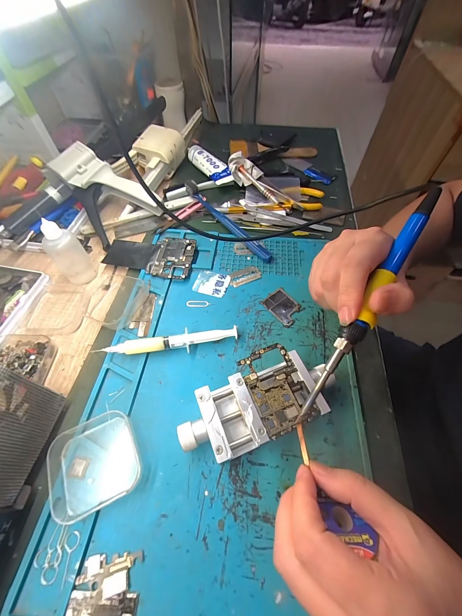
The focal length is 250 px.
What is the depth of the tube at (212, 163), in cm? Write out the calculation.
Endpoints: (189, 147), (231, 184)
Physical span ≈ 9.5 cm
Span in pixels = √((231 − 189)² + (184 − 147)²) = 56 px
Depth = focal length × physical span ÷ span in pixels = 250 × 9.5 ÷ 56 = 42.4 cm
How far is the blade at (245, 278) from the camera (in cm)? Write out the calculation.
Endpoints: (229, 282), (260, 271)
Physical span ≈ 4.2 cm
Span in pixels = √((260 − 229)² + (282 − 271)²) = 33 px
Depth = focal length × physical span ÷ span in pixels = 250 × 4.2 ÷ 33 = 31.8 cm
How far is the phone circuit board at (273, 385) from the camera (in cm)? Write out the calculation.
Endpoints: (258, 349), (293, 429)
Physical span ≈ 7.3 cm
Span in pixels = √((293 − 258)² + (429 − 349)²) = 87 px
Depth = focal length × physical span ÷ span in pixels = 250 × 7.3 ÷ 87 = 21.0 cm
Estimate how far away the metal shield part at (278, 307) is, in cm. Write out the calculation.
Endpoints: (266, 297), (293, 323)
Physical span ≈ 4.3 cm
Span in pixels = √((293 − 266)² + (323 − 297)²) = 37 px
Depth = focal length × physical span ÷ span in pixels = 250 × 4.3 ÷ 37 = 29.1 cm
